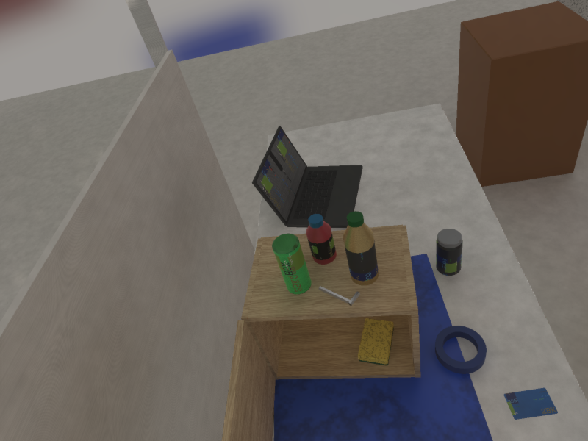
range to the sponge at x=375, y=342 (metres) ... 1.01
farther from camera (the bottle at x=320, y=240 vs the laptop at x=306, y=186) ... laptop
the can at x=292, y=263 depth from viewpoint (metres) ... 0.81
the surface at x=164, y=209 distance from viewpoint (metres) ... 1.40
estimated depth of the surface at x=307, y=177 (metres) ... 1.59
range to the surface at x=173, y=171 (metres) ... 1.51
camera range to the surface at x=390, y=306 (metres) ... 0.81
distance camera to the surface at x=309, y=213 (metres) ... 1.44
